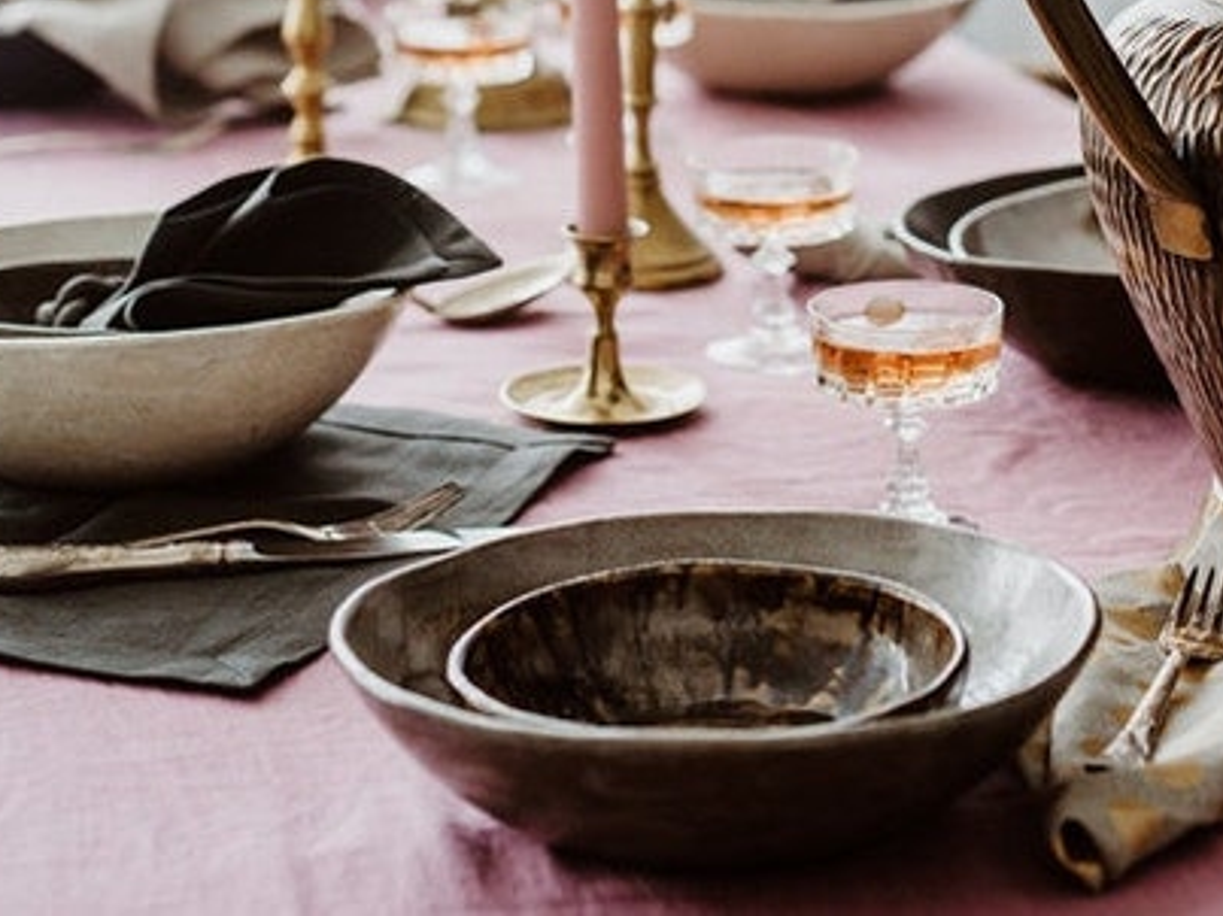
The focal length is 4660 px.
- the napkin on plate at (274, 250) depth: 1.91 m
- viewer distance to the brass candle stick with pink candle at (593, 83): 1.90 m
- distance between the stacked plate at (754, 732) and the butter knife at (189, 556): 0.34 m
